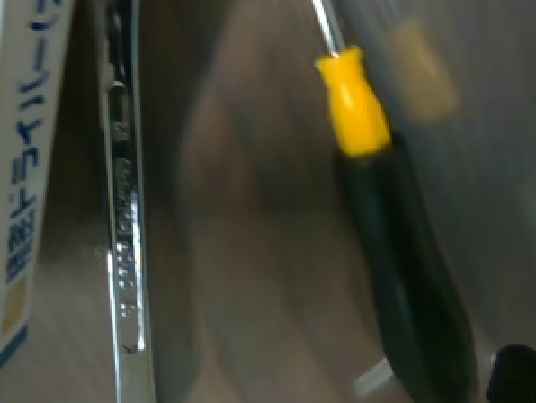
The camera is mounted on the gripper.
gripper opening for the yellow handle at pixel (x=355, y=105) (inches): 0.4
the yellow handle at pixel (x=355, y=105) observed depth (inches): 5.4
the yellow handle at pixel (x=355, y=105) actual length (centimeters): 2.3
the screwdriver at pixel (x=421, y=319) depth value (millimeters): 152
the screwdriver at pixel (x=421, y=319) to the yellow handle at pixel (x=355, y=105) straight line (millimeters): 60
